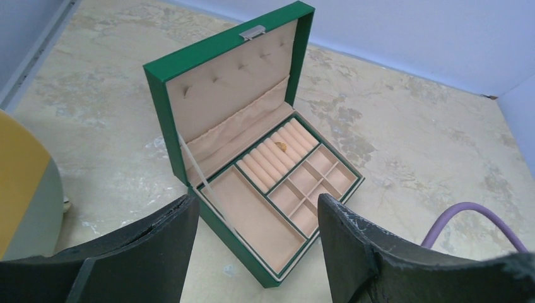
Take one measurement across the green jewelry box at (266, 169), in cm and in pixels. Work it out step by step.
True size ≈ 29.1 cm
Opposite edges: (226, 30), (295, 265)
Apparent size = √((295 − 226)² + (265 − 30)²) = 245 px
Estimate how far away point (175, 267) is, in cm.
11.0
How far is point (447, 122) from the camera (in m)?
0.69
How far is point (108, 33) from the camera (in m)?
0.50
